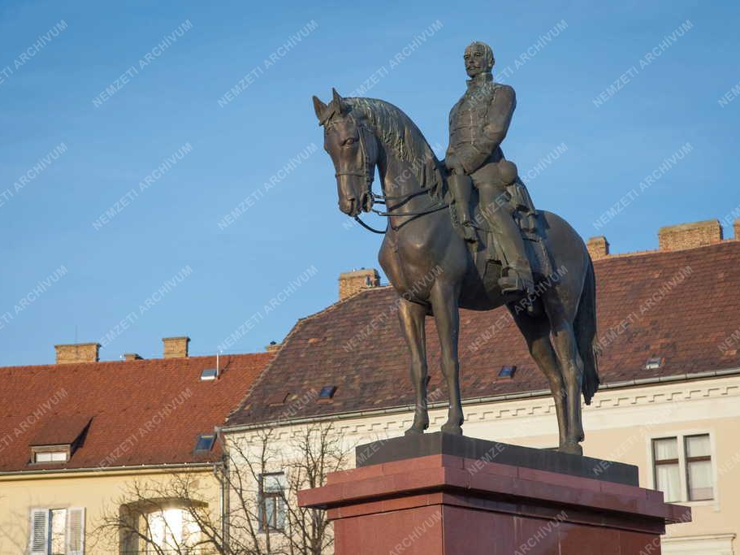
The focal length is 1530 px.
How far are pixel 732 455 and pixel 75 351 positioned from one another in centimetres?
2465

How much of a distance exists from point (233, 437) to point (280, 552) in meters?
6.83

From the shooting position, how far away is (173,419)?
4279cm

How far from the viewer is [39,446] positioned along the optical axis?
42.8 meters

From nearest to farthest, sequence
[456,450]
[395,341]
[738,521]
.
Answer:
[456,450] → [738,521] → [395,341]

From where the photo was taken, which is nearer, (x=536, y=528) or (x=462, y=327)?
(x=536, y=528)

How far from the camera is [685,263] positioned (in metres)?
38.7

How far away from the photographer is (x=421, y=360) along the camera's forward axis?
13.2 meters

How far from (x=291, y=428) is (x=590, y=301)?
24459 millimetres

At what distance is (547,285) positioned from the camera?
560 inches

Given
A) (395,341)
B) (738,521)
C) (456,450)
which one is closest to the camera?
(456,450)

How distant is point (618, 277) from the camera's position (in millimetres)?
39269

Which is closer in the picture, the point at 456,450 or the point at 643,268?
the point at 456,450

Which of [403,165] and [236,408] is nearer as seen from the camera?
[403,165]

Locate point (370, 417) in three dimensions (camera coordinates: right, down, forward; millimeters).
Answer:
(0, 3455, 37844)

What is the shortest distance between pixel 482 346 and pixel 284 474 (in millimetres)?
5980

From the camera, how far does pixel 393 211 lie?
13.3 m

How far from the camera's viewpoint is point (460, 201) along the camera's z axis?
44.2ft

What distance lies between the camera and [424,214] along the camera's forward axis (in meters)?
13.3

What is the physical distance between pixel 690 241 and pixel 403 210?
2906 centimetres

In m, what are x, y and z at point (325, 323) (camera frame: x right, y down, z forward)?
(-1.23, 1.28, 42.22)

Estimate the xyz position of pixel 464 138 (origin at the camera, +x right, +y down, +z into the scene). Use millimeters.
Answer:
(863, -1272, 14006)

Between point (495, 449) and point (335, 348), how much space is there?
28247mm
